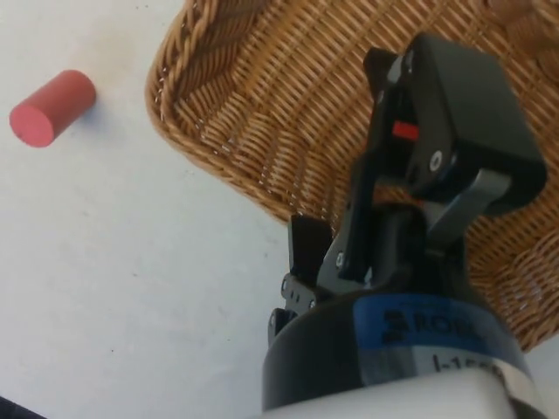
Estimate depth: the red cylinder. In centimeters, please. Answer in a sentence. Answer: Its depth is about 32.5 centimeters.
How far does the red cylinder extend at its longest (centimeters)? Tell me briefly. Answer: Estimated 6.3 centimeters.
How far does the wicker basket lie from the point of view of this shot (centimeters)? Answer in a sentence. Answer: It's roughly 34.4 centimeters from the lens.
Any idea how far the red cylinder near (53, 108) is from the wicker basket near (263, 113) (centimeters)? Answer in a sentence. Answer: My estimate is 12.8 centimeters.
